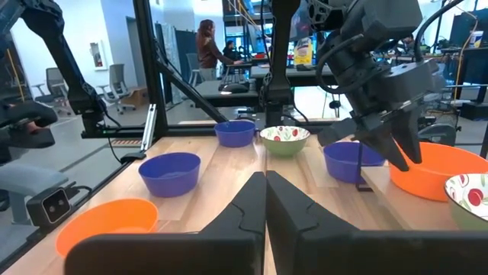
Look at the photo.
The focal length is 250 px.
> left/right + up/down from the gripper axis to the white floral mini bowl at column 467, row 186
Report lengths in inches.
The alignment correction needed for the white floral mini bowl at column 467, row 186 in the gripper's frame is 9.3 in to the right and 3.5 in down.
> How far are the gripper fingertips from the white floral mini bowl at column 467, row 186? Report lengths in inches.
From the end effector fingertips to the white floral mini bowl at column 467, row 186 it is 11.4 in.
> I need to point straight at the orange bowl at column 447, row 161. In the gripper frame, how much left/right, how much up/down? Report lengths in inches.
The sideways and vertical offset from the gripper's axis to the orange bowl at column 447, row 161 is 12.1 in to the right and 4.3 in down.
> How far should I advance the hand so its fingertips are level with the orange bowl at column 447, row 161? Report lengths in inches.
The forward distance from the fingertips along the approach axis to the orange bowl at column 447, row 161 is 9.8 in.
